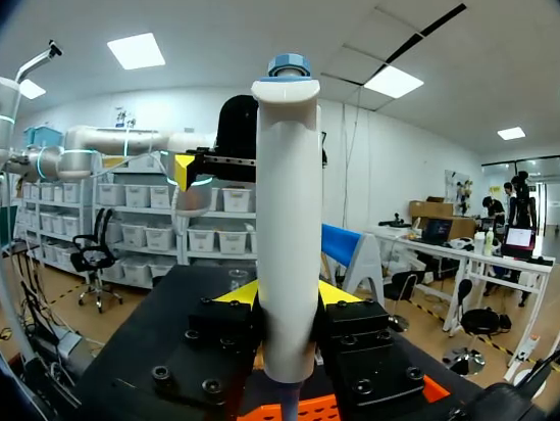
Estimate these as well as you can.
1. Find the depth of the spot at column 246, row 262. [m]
2.396
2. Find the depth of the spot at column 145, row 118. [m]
2.331
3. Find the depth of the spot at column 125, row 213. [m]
2.188
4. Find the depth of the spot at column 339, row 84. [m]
2.375
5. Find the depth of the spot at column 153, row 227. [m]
1.973
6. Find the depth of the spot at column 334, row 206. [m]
2.865
